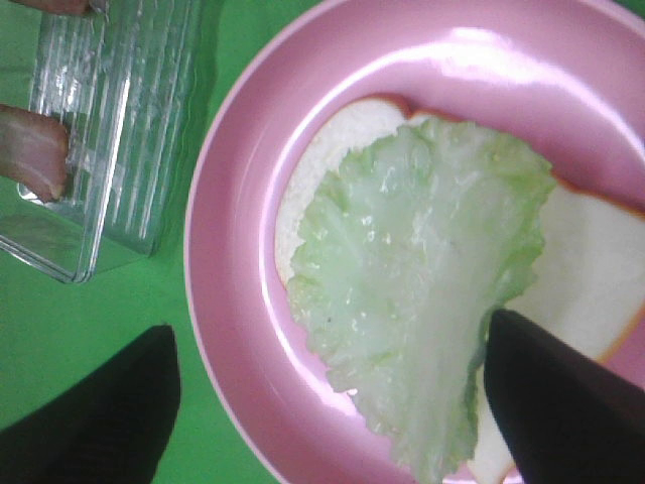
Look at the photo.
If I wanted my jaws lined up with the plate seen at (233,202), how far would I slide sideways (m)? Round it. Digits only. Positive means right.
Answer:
-0.04
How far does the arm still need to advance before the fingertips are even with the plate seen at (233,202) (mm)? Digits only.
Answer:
121
